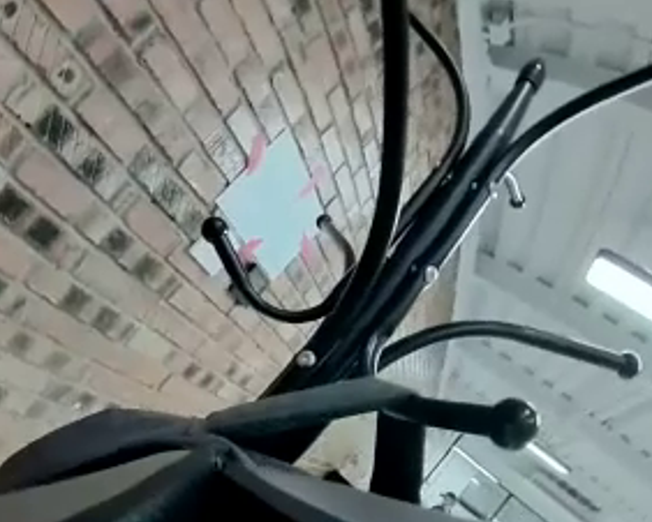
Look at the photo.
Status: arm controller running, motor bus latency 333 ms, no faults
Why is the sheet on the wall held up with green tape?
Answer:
The tape is pink, not green
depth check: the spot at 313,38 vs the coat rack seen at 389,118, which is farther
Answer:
spot at 313,38
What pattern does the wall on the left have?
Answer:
A brick pattern
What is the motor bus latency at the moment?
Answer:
333 ms
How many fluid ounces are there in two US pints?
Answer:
There are 32 US fluid ounces in two US pints.
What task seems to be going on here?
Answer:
Probably hanging or removing something on the hooks
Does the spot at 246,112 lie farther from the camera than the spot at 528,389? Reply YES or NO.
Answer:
NO
